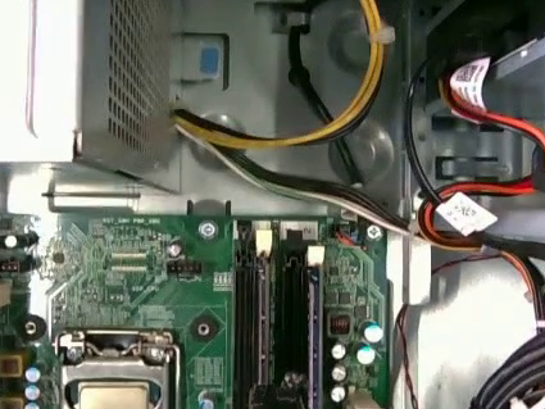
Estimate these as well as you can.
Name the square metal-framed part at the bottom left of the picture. It is a CPU socket with a processor held in it.
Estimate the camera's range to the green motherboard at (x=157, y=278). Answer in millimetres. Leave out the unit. 220
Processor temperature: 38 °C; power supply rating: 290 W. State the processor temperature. The processor temperature is 38 °C.
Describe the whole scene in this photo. The photo looks into an open desktop computer case with a green circuit board at the bottom and a metal box with a perforated side at the upper left. Bundles of yellow, black, white and red cables run across the bare metal of the case.
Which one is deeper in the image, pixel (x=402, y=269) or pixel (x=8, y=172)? pixel (x=402, y=269)
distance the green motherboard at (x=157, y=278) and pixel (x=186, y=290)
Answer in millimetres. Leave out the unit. 14
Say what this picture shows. It shows the inside of an open desktop computer, with a motherboard, memory slots, a power supply and cables.
